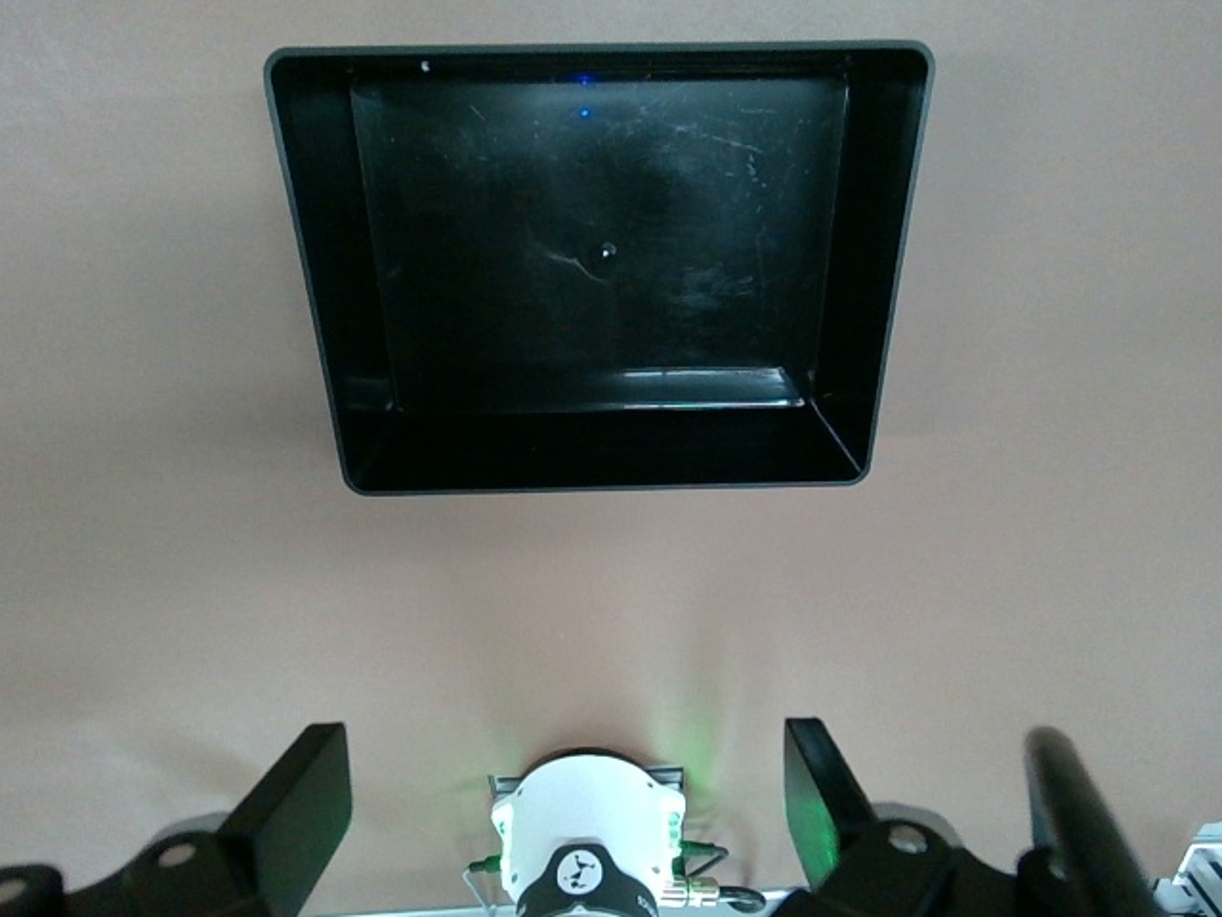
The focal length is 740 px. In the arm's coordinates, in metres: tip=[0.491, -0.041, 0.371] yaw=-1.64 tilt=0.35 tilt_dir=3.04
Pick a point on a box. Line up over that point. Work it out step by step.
Box: pixel (600, 266)
Going straight down, the gripper lands at: (599, 300)
Gap right in the picture ≈ 0.000 m
Gap up in the picture ≈ 0.023 m
Picture right, in the arm's axes = (cos(yaw), sin(yaw)) = (cos(-1.64), sin(-1.64)) = (-0.069, -0.998)
Picture up, in the arm's axes = (-sin(yaw), cos(yaw)) = (0.998, -0.069)
Move = gap right × picture right + gap up × picture up = 0.000 × (-0.069, -0.998) + 0.023 × (0.998, -0.069) = (0.023, -0.002) m
Target = tip + move = (0.491, -0.041) + (0.023, -0.002) = (0.514, -0.043) m
Distance to move = √(0.023² + (-0.002)²) = 0.023 m
Lined up before moving (within 0.02 m)? 0.023 ≥ 0.02, so no
